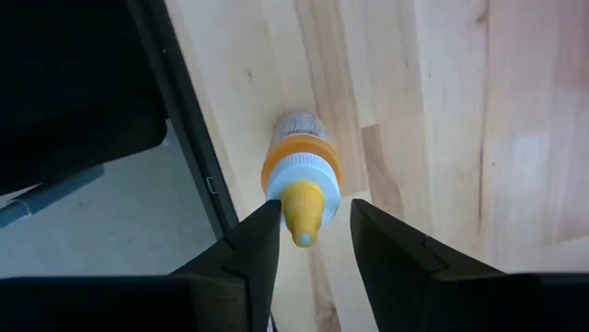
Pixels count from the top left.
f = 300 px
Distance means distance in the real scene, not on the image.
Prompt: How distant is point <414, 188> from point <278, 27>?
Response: Roughly 0.143 metres in a straight line.

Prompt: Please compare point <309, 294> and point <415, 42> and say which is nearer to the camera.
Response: Point <415, 42> is closer to the camera.

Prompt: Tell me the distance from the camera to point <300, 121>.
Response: It's 0.173 metres away.

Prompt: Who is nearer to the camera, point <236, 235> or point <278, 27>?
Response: Should be point <236, 235>.

